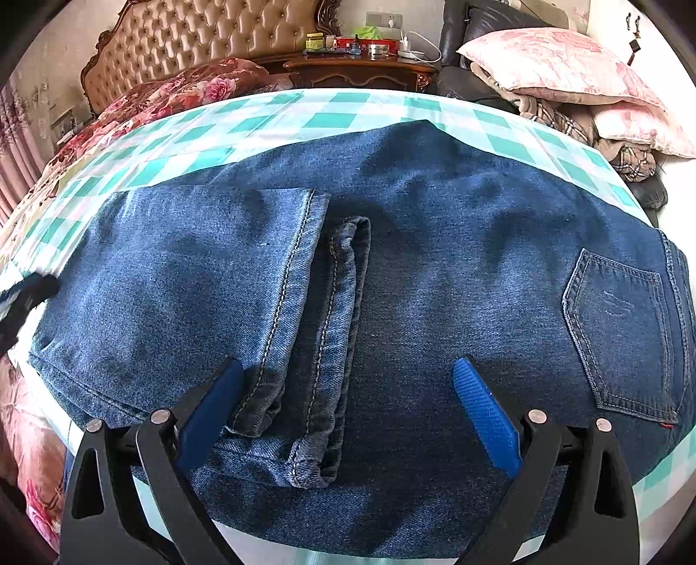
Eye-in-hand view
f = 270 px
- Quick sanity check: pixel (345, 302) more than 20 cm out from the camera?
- Nope.
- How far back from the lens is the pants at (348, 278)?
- 12.7 cm.
